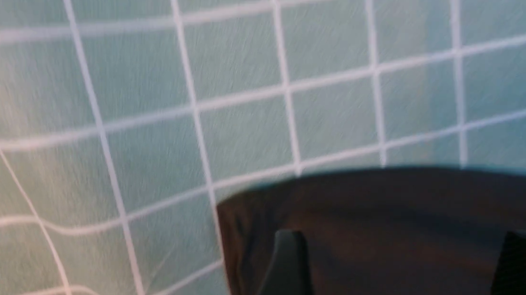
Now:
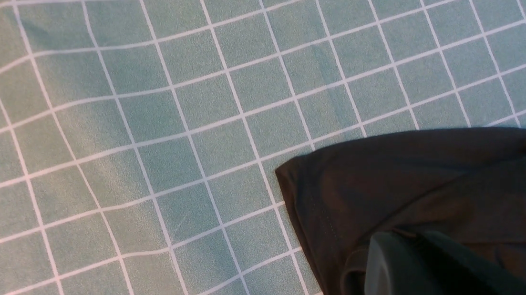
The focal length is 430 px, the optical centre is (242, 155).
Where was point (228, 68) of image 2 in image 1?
[279, 3]
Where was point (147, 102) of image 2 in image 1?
[133, 47]
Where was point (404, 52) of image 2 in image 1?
out of view
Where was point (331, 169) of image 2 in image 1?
[408, 192]
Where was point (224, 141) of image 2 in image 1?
[253, 127]
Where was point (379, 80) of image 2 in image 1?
[510, 60]
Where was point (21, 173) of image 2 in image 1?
out of view
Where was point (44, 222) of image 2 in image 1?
out of view
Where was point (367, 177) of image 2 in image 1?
[459, 211]
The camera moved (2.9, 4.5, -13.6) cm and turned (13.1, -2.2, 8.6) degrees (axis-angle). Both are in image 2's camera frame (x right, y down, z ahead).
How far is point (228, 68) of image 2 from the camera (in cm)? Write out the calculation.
In image 1: (279, 3)
Lens distortion: small
With the camera's turn undone = (279, 3) rotated by (-13.1, 2.2, -8.6) degrees = (278, 102)
Disparity in x = 278 − 228 = 50 px
Pixels from centre = 278 − 242 = 36 px
Depth = (focal length × move right − pixels from centre × move ahead) / disparity = (430 × 2.9 − 36 × (-13.6)) / 50 = (1247 − (-489.6)) / 50 = 1736.6 / 50 = 34.7 cm
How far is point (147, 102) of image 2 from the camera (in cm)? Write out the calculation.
In image 1: (133, 47)
Lens distortion: small
With the camera's turn undone = (133, 47) rotated by (-13.1, 2.2, -8.6) degrees = (146, 163)
Disparity in y = 163 − 102 = 61 px
Pixels from centre = 163 − 155 = 8 px
Depth = (focal length × move down − pixels from centre × move ahead) / disparity = (430 × 4.5 − 8 × (-13.6)) / 61 = (1935 − (-108.8)) / 61 = 2043.8 / 61 = 33.5 cm
